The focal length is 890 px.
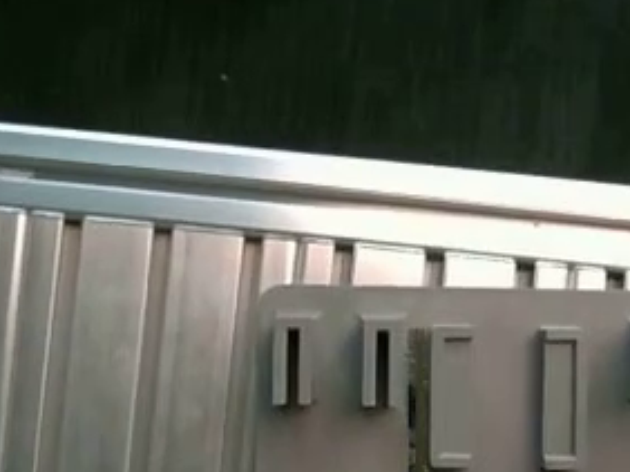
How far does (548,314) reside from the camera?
1.221 ft

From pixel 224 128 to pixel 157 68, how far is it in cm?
12.2

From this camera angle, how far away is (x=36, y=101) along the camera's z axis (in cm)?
122.0

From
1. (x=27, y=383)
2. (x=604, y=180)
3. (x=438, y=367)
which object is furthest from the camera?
(x=604, y=180)

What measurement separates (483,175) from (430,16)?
86.5cm

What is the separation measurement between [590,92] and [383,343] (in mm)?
921

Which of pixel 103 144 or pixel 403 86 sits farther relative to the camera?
pixel 403 86

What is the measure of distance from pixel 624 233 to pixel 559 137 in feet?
2.716

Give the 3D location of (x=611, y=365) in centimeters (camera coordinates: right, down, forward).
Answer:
(12.6, 5.5, 36.9)

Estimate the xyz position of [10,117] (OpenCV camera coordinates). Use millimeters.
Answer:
(-406, -156, 1221)

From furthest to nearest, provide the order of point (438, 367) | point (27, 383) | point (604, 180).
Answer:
point (604, 180)
point (27, 383)
point (438, 367)

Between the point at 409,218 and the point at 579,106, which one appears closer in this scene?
the point at 409,218

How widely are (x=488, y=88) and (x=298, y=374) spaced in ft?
2.952

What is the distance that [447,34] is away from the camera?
120.1 centimetres

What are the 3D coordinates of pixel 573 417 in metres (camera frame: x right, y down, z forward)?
(0.107, 0.075, 0.358)

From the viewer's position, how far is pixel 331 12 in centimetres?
121.1

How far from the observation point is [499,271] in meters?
0.380

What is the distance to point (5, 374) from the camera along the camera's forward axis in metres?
0.385

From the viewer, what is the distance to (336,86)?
3.928 feet

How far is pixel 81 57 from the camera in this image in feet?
4.014

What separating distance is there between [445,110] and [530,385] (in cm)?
85.4

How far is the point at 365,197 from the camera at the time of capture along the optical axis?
1.276 ft

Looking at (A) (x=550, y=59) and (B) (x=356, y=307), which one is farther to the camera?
(A) (x=550, y=59)
